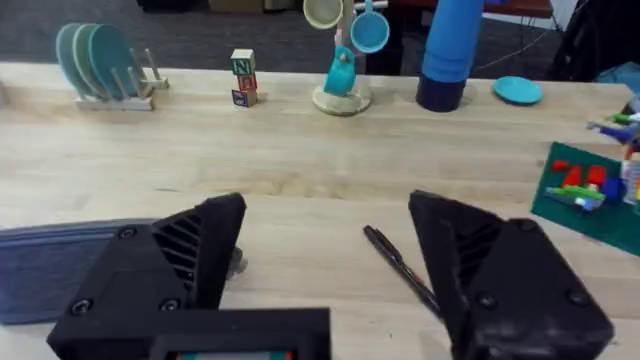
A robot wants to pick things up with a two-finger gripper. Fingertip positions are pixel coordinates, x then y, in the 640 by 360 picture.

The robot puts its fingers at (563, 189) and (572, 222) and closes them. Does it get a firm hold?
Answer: Yes

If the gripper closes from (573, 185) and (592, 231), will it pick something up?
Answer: Yes

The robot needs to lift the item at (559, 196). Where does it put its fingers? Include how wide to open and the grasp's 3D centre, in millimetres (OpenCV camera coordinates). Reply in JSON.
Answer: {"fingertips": [[571, 183], [588, 232]], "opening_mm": 80, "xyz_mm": [313, 39, 448]}

